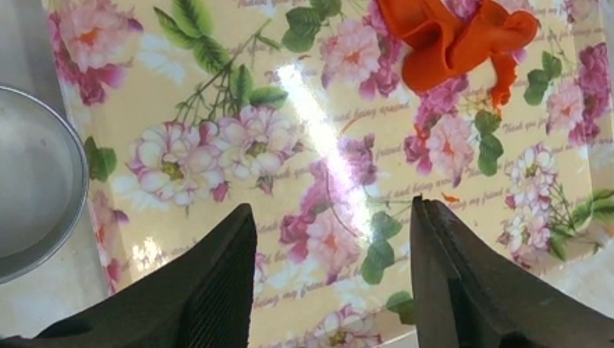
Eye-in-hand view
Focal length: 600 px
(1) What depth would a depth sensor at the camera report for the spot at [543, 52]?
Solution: 34.1 cm
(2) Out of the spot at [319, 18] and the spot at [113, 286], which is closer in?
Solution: The spot at [113, 286]
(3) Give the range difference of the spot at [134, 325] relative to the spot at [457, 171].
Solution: -24.4 cm
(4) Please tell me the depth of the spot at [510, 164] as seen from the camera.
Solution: 33.6 cm
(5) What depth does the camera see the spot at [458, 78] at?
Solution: 31.6 cm
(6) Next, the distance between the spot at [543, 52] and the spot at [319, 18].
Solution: 14.6 cm
